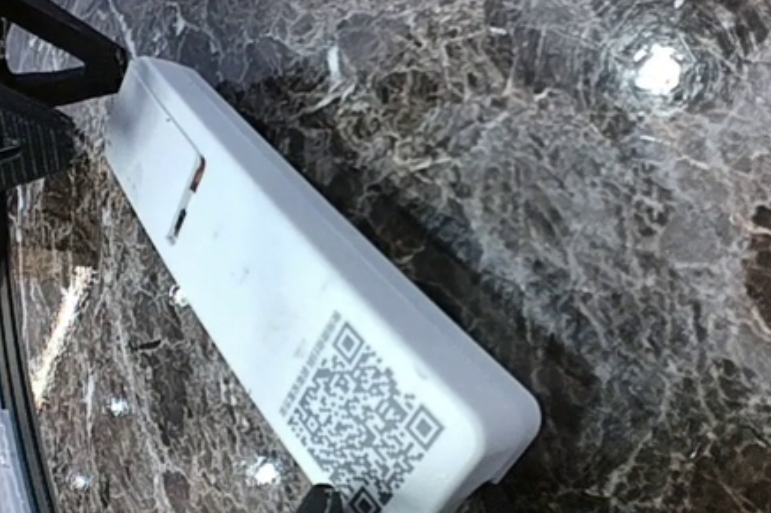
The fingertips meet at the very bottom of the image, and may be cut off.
**Question:** The gripper needs to line up with the QR label at column 360, row 423; what side-to-side move does that take, in cm?
**Answer:** left 0.8 cm

**Question:** Give the vertical distance between the gripper's pointing direction and the QR label at column 360, row 423 in the hand-mounted camera view. Answer in cm.
**Answer:** up 1.5 cm

**Question:** Along the approach axis only, how far from the fingertips to the QR label at column 360, row 423, in cm?
**Answer:** 0.7 cm

